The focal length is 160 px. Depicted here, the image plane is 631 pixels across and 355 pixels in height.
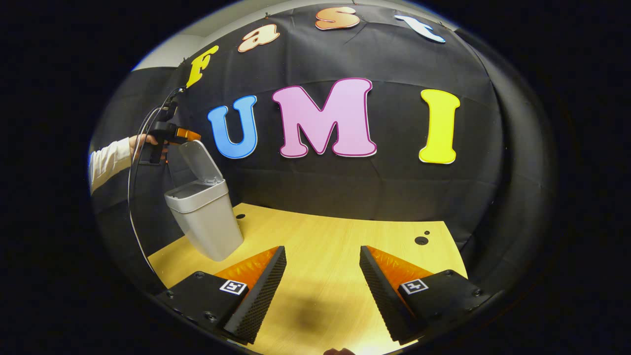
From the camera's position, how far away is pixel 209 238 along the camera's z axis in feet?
1.381

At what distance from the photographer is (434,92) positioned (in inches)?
13.65

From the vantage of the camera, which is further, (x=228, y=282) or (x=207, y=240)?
(x=207, y=240)

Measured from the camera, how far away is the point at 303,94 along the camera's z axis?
489mm

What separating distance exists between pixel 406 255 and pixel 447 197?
0.330 m

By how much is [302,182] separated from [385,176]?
1.100ft

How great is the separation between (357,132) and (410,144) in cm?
19.2

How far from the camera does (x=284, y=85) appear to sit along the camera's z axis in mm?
496

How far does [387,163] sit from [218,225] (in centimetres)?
65.6

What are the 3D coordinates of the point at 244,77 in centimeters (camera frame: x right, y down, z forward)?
(-33.5, -54.6, 51.1)

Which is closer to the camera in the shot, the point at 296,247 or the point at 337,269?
the point at 337,269

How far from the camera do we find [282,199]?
748mm

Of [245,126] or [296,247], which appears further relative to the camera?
[245,126]

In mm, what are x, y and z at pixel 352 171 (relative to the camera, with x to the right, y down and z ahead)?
(130, -42, 572)

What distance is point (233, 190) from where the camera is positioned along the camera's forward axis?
0.801 meters

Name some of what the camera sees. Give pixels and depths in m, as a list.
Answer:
- grey garbage bin (207, 222): 0.421 m
- pale wooden bench (340, 236): 0.575 m

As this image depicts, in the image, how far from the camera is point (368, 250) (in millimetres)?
130

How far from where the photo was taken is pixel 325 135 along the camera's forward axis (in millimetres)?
533
